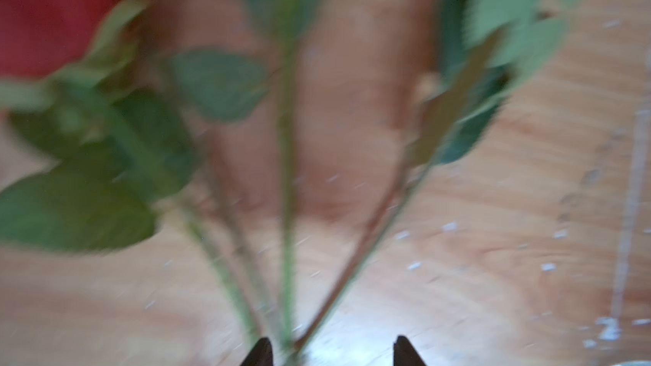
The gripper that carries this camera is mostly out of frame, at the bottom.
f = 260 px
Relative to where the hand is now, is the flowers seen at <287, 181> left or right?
Left.

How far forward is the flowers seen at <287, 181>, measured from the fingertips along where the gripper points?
About 6.7 cm.

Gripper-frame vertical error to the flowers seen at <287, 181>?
3.6 cm up.

